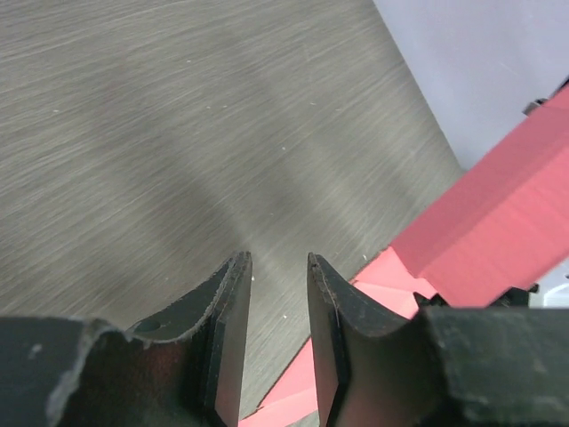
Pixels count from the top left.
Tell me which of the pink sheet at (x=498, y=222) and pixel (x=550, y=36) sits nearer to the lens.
pink sheet at (x=498, y=222)
